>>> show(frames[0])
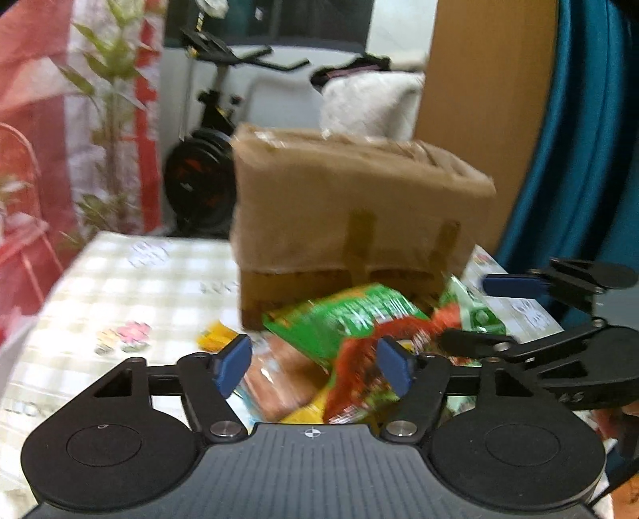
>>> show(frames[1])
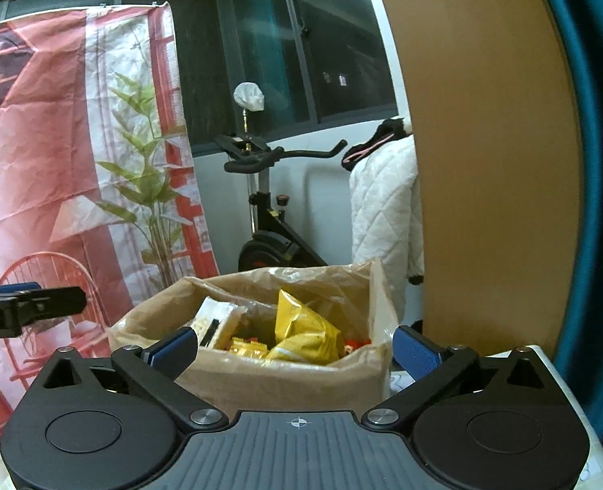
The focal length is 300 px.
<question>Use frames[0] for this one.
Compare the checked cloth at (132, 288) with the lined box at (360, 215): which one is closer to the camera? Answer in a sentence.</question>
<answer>The lined box is the nearer one.</answer>
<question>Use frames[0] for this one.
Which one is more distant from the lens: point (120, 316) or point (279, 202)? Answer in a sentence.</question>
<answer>Point (120, 316) is the more distant one.</answer>
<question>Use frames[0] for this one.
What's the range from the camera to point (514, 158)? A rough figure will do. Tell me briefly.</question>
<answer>Approximately 0.61 m.</answer>
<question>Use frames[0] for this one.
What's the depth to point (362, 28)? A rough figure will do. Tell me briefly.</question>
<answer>Looks like 1.09 m.</answer>
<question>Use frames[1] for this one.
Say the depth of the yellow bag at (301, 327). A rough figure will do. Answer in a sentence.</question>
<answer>The camera is 0.33 m from the yellow bag at (301, 327).</answer>
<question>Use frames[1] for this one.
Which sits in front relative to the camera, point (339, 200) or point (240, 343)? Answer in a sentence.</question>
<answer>Point (240, 343) is the nearer one.</answer>
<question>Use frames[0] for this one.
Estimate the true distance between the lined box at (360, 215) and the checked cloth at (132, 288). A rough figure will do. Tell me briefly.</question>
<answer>About 0.33 m apart.</answer>
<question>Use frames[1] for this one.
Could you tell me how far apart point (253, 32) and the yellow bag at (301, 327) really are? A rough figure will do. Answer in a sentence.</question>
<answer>It comes to 2.10 m.</answer>
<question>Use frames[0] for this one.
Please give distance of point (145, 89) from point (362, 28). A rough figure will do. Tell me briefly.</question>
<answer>approx 1.04 m</answer>
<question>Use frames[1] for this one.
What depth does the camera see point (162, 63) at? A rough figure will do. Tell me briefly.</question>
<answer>0.96 m from the camera.</answer>
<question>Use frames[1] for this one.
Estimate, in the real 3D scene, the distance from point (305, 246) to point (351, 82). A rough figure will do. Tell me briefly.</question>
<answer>About 0.88 m apart.</answer>
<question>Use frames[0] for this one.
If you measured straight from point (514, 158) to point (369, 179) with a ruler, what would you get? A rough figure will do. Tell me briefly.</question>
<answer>approx 0.61 m</answer>
